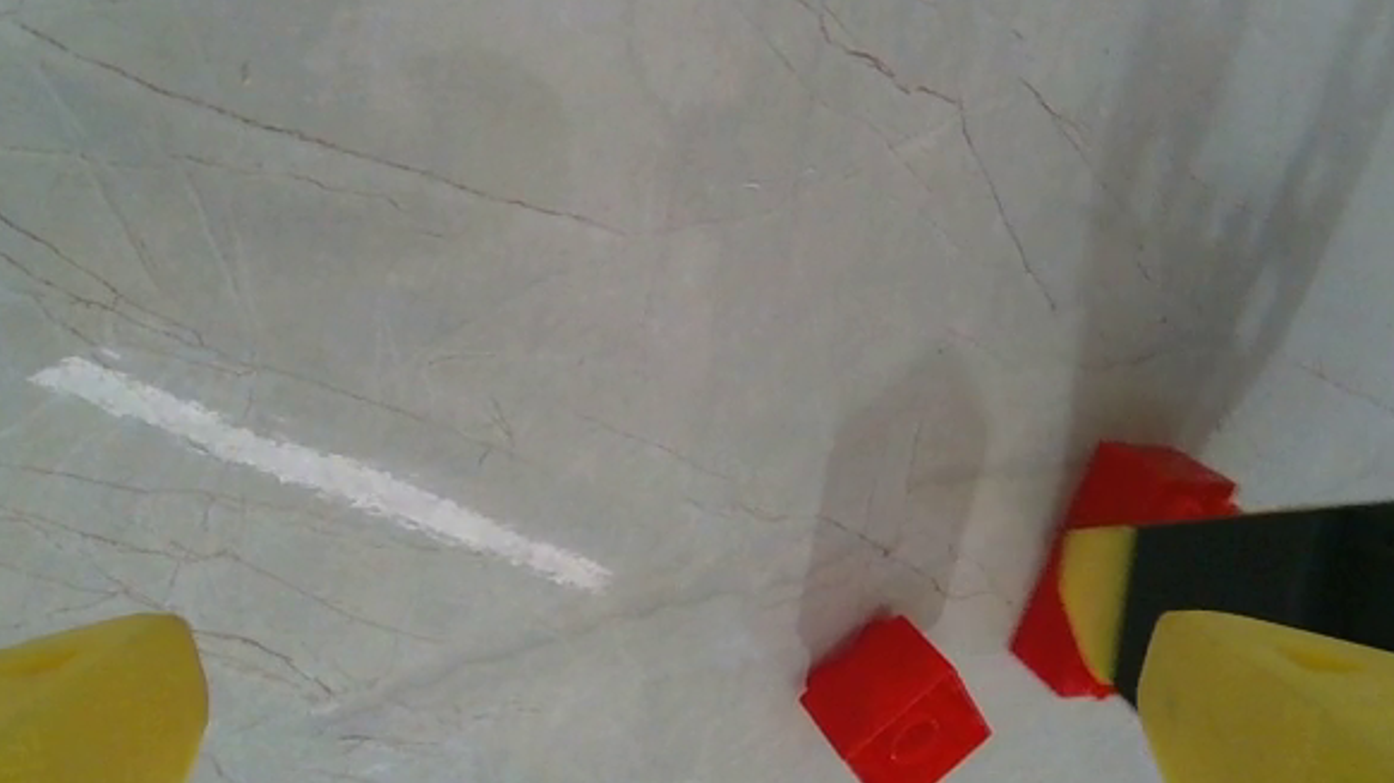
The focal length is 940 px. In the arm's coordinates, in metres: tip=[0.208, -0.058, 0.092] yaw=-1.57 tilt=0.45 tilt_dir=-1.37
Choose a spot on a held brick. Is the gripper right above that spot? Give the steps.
Held brick: at (1138, 494)
Where the gripper would land: (468, 367)
Offset right in the picture: about 0.151 m
Offset up in the picture: about -0.056 m
Picture right, in the arm's axes = (cos(yaw), sin(yaw)) = (cos(-1.57), sin(-1.57)) = (0.001, -1.000)
Picture up, in the arm's axes = (-sin(yaw), cos(yaw)) = (1.000, 0.001)
Move = offset right * picture right + offset up * picture up = 0.151 * (0.001, -1.000) + (-0.056) * (1.000, 0.001) = (-0.056, -0.151) m
Target = tip + move = (0.208, -0.058) + (-0.056, -0.151) = (0.152, -0.209) m
Distance to move = sqrt((-0.056)^2 + (-0.151)^2) = 0.161 m
Lined up (within 0.02 m)? 0.161 >= 0.02, so no
